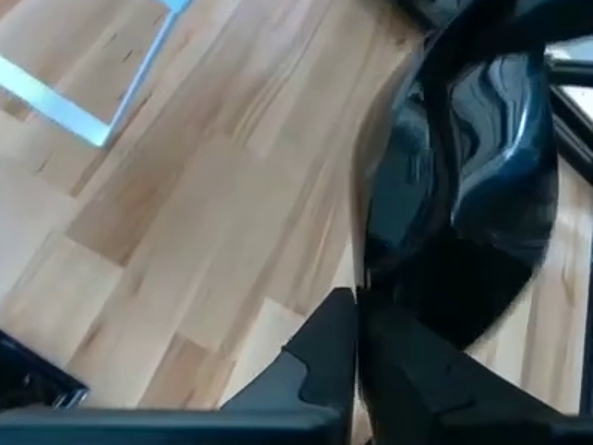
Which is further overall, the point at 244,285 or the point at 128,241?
the point at 244,285

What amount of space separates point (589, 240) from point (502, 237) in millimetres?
522

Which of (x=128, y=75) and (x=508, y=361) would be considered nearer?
(x=128, y=75)

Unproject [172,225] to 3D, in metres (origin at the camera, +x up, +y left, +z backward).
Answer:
(-0.002, 0.078, -0.311)

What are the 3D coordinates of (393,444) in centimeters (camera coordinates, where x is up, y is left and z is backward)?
(-3.6, -1.6, -7.6)

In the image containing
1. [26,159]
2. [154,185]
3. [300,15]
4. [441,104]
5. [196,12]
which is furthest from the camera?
[300,15]

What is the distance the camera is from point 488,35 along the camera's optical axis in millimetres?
131

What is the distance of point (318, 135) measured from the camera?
392 mm

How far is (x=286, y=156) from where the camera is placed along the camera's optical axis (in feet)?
1.215

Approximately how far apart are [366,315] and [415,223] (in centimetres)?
4.0

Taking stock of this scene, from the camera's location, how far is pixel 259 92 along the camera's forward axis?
0.374m

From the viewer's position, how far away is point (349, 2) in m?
0.455

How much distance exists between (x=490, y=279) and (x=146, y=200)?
229mm

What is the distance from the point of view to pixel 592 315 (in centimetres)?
52.3

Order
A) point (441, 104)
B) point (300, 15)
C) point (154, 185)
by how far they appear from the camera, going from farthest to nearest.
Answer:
point (300, 15) > point (154, 185) > point (441, 104)

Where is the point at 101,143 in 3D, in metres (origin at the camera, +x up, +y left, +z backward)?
(0.048, 0.118, -0.301)

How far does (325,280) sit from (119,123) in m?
0.176

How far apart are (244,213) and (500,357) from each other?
272 millimetres

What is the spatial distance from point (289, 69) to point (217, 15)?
0.221 ft

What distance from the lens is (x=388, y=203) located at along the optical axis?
4.75 inches

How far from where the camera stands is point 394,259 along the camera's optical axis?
0.120 metres

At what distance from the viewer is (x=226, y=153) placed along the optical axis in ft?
1.131

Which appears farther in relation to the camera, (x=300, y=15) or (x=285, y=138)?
(x=300, y=15)
